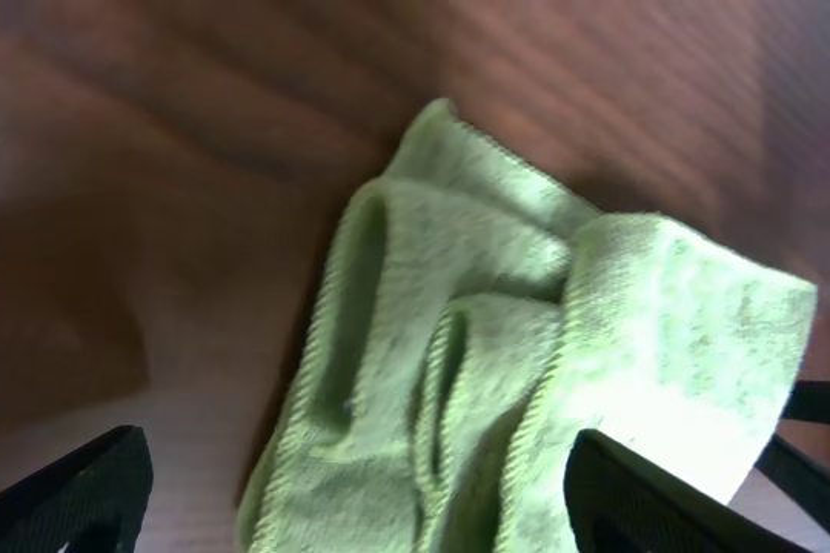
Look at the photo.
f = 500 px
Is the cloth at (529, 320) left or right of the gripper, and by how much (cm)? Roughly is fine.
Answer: right: 5cm
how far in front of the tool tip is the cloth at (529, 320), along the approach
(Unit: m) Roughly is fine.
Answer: 0.04m
